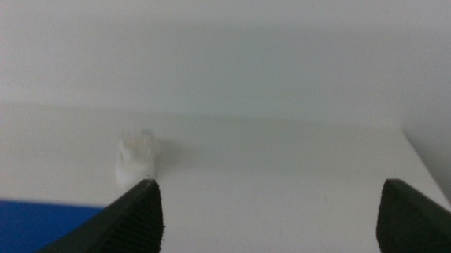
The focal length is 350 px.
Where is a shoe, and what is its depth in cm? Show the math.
Pixel: (135, 157)
Opposite edges: (117, 159), (155, 163)
Span in the image = √((155 - 117)² + (163 - 159)²) = 38 px
Actual span ≈ 4.9 cm
Depth = focal length × actual span / span in the image = 350 × 4.9 / 38 = 45.1 cm
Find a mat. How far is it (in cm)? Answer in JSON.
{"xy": [47, 221], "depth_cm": 38.8}
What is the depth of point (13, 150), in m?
0.540
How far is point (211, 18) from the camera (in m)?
0.606
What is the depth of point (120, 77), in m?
0.665
